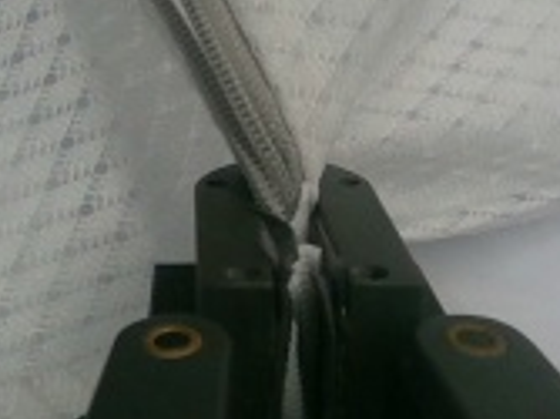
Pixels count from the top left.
Q1. Estimate the camera's range to the grey zipper @ (219,58).
A) 131 mm
B) 92 mm
A1. B

Q2. How far does the point at (58,108) lie from the point of view of this shot?
A) 71 mm
B) 120 mm
C) 43 mm
A2. B

Q3. What distance separates the point at (427,82) from the camera?
A) 243 mm
B) 141 mm
A3. B

Q4. the point at (487,202) or the point at (209,256) nearer to camera
A) the point at (209,256)
B) the point at (487,202)
A4. A

Q5. Quick one: depth of the point at (400,310)?
A) 27 mm
B) 76 mm
C) 45 mm
A5. B

Q6. Please report the distance between the lens and the point at (286,182).
A) 92 mm
B) 51 mm
A6. A

